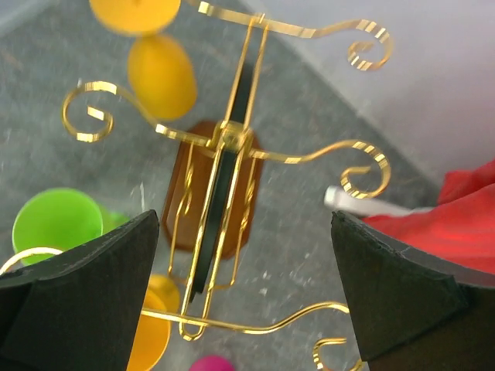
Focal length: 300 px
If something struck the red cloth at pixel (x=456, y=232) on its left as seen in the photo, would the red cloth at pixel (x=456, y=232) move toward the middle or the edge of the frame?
the edge
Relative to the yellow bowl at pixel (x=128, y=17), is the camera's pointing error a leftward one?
no
